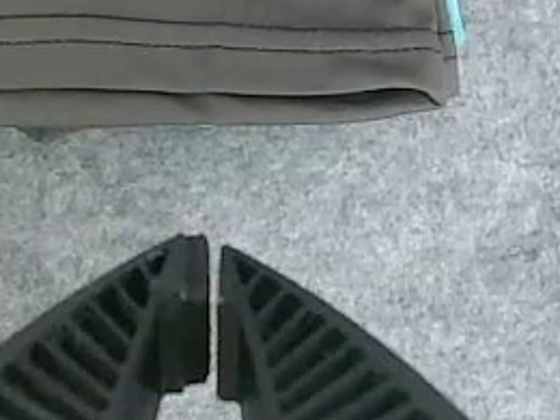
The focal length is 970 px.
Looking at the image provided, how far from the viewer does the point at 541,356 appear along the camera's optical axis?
0.33 metres

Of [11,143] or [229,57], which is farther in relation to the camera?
[11,143]

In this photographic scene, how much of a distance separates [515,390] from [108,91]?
0.18m

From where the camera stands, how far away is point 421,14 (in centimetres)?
24.9

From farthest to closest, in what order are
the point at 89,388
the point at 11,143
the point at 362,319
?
the point at 362,319, the point at 11,143, the point at 89,388

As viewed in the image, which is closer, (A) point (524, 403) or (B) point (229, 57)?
(B) point (229, 57)

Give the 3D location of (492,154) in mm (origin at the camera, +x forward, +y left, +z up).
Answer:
(313, -68, 18)

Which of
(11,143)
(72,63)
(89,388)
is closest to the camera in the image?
(89,388)

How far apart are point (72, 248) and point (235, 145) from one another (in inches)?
2.22

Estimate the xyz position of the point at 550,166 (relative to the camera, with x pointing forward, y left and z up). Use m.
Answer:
(0.319, -0.089, 0.014)

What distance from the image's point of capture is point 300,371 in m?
0.11

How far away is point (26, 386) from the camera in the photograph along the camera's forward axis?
10.6cm

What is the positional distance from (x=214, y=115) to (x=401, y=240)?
3.74 inches

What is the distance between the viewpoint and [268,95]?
241mm

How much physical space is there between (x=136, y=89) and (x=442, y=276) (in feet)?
0.42

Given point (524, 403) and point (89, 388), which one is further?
point (524, 403)

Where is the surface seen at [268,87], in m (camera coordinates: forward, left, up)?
(0.241, 0.003, 0.031)

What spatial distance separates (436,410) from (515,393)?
24.1cm

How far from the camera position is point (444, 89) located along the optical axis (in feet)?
0.81

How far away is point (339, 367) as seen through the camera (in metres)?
0.11

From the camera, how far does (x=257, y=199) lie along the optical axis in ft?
0.97

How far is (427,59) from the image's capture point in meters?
0.24
